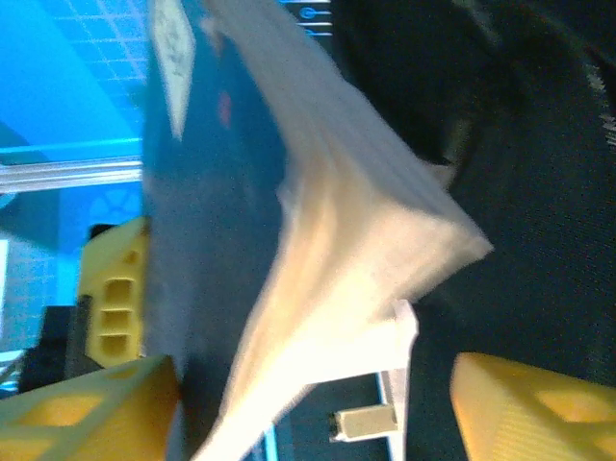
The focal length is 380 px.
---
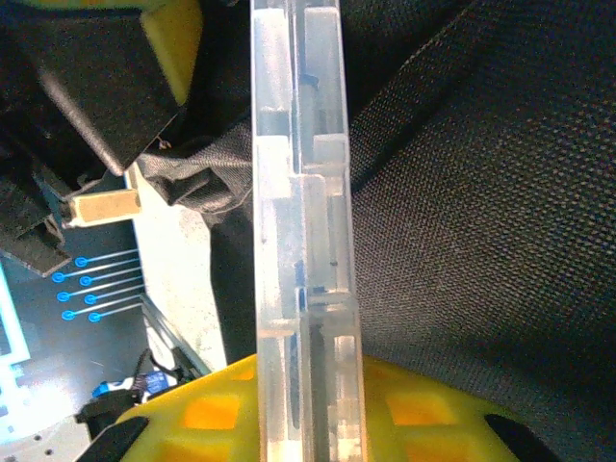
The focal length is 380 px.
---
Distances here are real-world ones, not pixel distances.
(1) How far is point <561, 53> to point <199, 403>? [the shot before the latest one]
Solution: 14.9 cm
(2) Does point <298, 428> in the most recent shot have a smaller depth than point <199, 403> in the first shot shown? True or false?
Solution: true
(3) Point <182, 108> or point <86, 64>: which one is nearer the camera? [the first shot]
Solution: point <182, 108>
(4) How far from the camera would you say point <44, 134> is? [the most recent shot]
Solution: 12.3 cm
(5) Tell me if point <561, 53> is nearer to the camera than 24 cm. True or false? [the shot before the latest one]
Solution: true
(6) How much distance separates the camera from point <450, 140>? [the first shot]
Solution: 18.2 cm
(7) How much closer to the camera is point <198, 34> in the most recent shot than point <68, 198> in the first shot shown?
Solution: 63.5 cm
